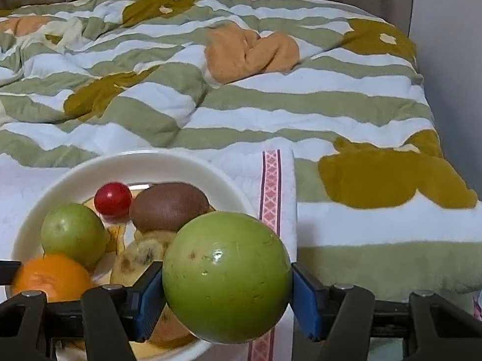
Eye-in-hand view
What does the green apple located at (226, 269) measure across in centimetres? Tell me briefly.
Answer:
About 4.3 cm across.
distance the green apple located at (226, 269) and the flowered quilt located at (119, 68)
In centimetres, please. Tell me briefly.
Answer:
Close to 80.7 cm.
